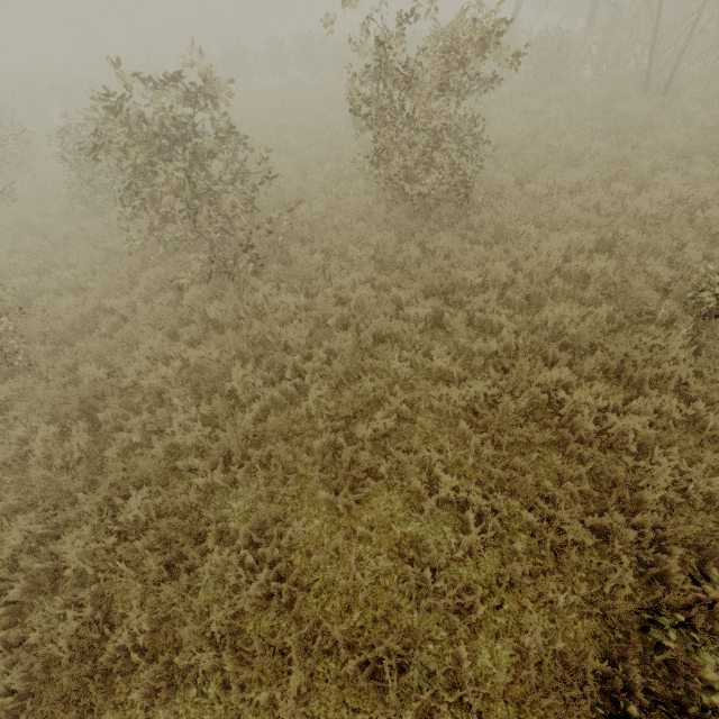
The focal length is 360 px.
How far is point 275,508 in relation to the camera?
4656 mm

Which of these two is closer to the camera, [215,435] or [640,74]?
[215,435]

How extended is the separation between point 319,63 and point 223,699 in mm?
24547

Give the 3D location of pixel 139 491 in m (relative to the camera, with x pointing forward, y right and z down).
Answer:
(4.72, -2.89, 1.73)

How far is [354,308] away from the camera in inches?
264

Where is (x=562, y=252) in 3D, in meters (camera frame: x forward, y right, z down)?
(6.56, 3.70, -1.96)

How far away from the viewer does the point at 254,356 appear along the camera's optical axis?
21.8ft

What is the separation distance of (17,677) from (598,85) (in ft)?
63.1

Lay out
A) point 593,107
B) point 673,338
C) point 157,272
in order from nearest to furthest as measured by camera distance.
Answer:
point 673,338 < point 157,272 < point 593,107

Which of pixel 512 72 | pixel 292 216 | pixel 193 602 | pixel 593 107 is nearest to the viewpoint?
pixel 193 602

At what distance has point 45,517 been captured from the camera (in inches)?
185

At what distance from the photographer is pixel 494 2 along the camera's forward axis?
3105cm

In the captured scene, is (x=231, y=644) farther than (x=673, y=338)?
No

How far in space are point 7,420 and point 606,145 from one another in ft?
49.6

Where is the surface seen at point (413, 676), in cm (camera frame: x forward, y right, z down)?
(355, 54, 313)

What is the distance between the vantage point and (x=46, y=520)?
480cm

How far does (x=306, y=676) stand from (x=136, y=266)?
858 cm

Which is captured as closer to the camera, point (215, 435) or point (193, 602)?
point (193, 602)

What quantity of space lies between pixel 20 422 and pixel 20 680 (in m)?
3.79

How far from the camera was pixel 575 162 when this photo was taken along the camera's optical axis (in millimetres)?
9828

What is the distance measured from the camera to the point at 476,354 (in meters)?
5.82
